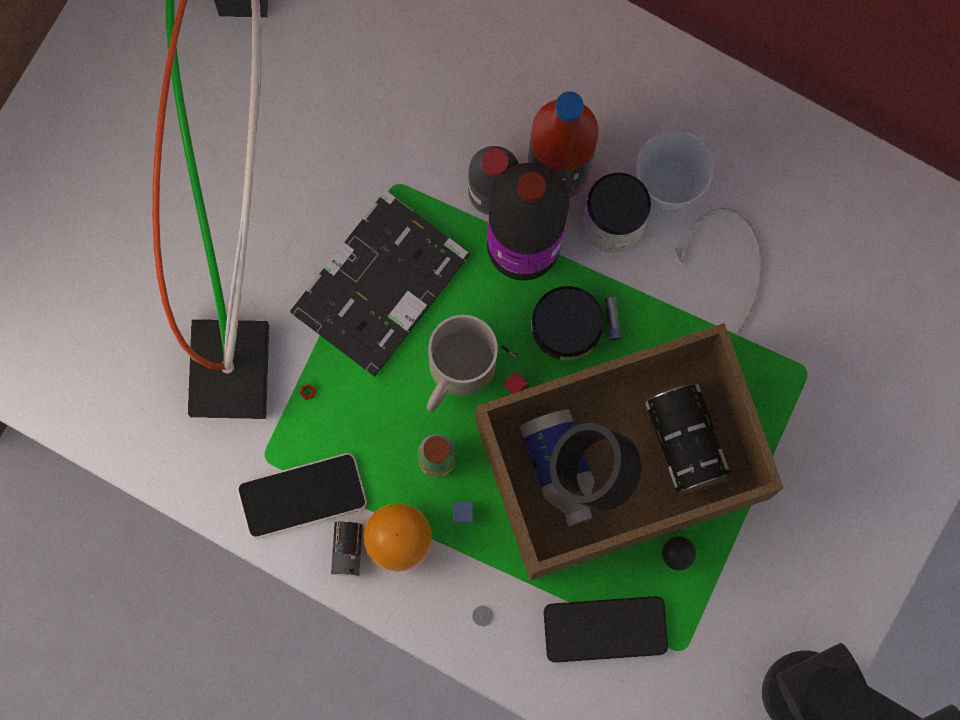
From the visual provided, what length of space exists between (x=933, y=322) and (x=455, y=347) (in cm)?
57.1

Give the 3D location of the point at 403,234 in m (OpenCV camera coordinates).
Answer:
(-0.091, -0.150, 3.003)

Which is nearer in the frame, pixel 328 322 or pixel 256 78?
pixel 256 78

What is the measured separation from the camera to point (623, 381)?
117.57 inches

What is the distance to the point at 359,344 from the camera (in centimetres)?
298.1

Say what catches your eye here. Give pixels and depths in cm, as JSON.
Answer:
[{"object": "phone", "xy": [301, 495], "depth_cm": 295.5}, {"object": "battery", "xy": [612, 318], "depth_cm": 298.7}]

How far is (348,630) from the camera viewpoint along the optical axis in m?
3.87

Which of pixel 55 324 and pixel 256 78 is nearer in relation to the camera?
pixel 256 78

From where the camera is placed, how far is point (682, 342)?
2876mm

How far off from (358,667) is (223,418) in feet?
3.19

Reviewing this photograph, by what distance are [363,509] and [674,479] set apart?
1.202 feet

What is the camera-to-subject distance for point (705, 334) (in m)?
2.88

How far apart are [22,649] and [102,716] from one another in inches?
6.33

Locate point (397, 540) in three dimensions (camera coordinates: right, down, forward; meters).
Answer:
(-0.094, 0.207, 2.883)

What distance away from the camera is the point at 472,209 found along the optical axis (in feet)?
9.91

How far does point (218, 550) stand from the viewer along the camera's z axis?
3883 millimetres

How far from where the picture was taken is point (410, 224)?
9.858 feet
